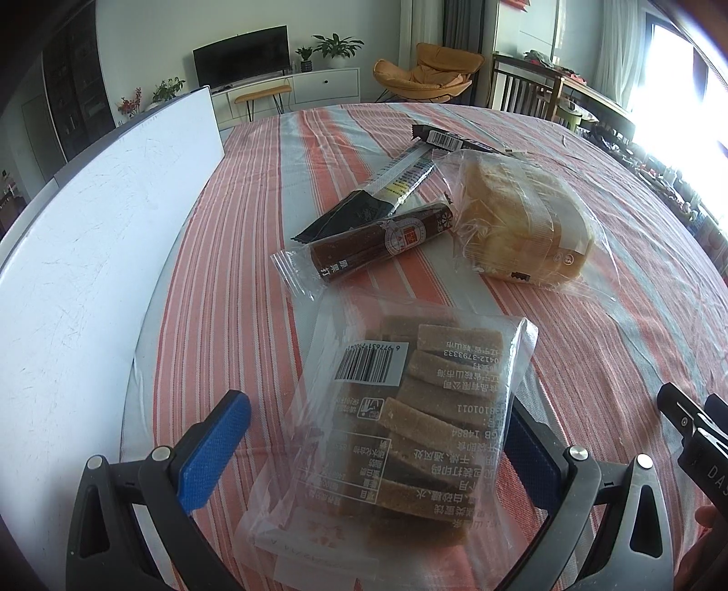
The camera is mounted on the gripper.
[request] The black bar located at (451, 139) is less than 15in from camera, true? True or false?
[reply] True.
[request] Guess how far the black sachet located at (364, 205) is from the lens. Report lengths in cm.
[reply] 17.2cm.
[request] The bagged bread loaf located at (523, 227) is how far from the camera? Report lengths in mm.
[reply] 116mm.
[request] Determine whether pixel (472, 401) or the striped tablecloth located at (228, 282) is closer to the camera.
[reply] Pixel (472, 401).
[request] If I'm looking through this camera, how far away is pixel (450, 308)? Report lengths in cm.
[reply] 13.9cm.
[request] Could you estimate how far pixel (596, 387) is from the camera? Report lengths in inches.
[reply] 4.3in.
